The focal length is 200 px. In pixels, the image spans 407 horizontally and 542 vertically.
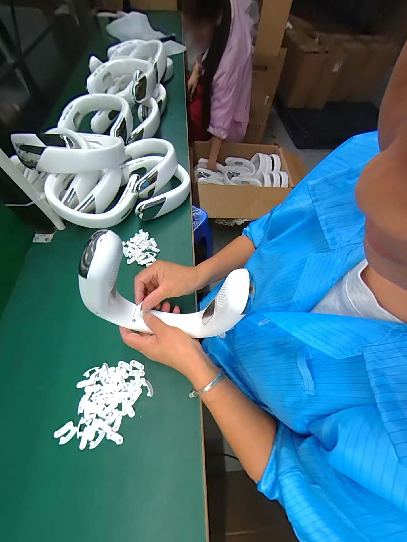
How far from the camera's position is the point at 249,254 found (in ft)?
1.36

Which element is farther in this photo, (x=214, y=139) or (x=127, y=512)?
(x=214, y=139)

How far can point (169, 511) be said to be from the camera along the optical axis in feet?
0.96

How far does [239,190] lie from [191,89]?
87.5cm

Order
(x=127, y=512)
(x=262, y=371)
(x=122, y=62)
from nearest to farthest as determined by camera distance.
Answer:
(x=262, y=371) → (x=127, y=512) → (x=122, y=62)

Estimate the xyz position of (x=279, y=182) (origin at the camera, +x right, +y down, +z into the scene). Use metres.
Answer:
(0.503, -0.584, 1.327)

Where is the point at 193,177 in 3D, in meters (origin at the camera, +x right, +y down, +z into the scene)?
(-0.070, -0.649, 1.384)

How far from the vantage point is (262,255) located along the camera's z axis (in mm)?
317

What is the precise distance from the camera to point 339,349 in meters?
0.17

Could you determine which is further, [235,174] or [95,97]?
[235,174]

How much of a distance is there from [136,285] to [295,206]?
0.27 meters

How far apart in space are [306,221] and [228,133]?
137.8cm

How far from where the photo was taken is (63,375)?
0.36 metres

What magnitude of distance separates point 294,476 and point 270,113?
2945 millimetres

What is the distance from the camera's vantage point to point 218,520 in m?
0.56

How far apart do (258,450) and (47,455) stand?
322 millimetres

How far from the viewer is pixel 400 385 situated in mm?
136

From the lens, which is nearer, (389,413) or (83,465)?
(389,413)

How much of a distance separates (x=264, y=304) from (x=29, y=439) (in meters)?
0.43

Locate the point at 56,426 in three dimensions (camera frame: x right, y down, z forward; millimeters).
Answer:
(-242, 255, 328)

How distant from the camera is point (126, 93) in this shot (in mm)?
637

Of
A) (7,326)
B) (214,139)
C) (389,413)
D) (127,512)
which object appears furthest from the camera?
(214,139)

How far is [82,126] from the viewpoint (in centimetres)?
66.4
